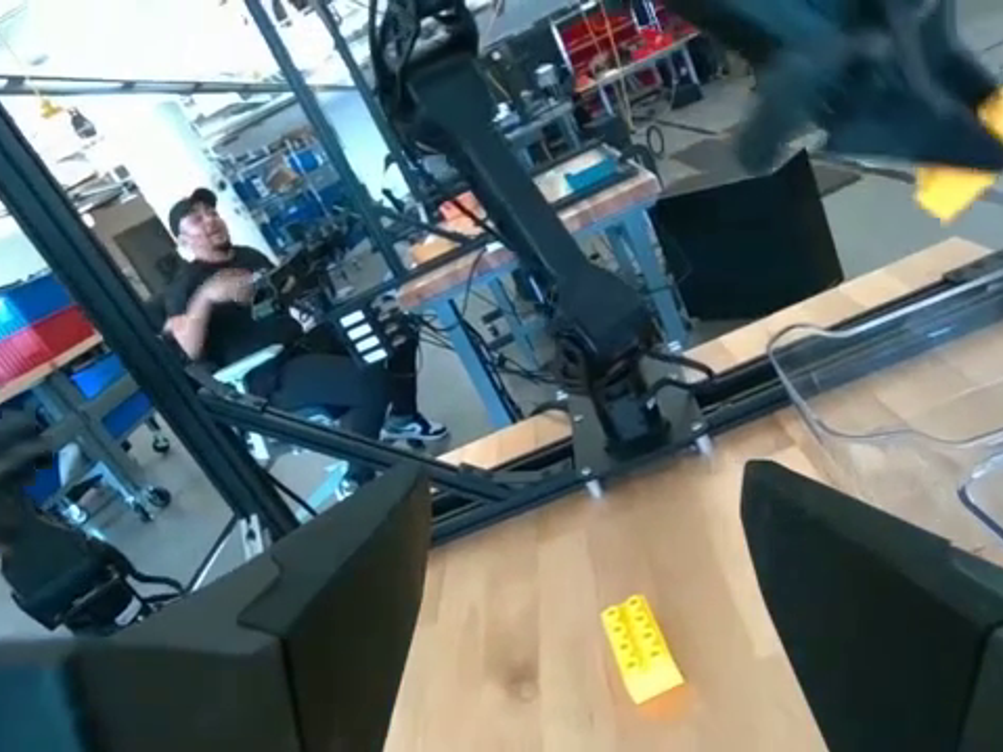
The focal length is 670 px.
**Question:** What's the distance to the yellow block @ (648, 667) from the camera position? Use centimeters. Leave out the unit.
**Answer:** 39.9

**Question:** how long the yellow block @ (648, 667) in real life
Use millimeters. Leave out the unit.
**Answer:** 62

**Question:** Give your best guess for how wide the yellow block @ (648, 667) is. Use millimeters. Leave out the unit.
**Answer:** 32

